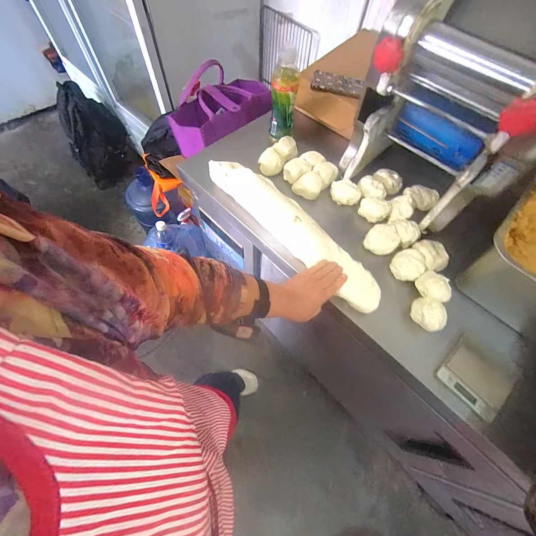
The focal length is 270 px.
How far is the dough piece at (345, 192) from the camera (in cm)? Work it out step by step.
Edge pixels: (329, 192), (361, 192)
True span ≈ 7.9 cm
Span in pixels = 361 - 329 = 32 px
Depth = focal length · true span / span in pixels = 270 · 7.9 / 32 = 66.7 cm
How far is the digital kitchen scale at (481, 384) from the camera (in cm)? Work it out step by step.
Edge pixels: (446, 357), (507, 398)
True span ≈ 13.7 cm
Span in pixels = √((507 - 446)² + (398 - 357)²) = 73 px
Depth = focal length · true span / span in pixels = 270 · 13.7 / 73 = 50.7 cm
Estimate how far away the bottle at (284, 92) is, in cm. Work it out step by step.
Edge pixels: (286, 43), (283, 136)
True span ≈ 23.8 cm
Span in pixels = √((286 - 283)² + (136 - 43)²) = 93 px
Depth = focal length · true span / span in pixels = 270 · 23.8 / 93 = 69.1 cm
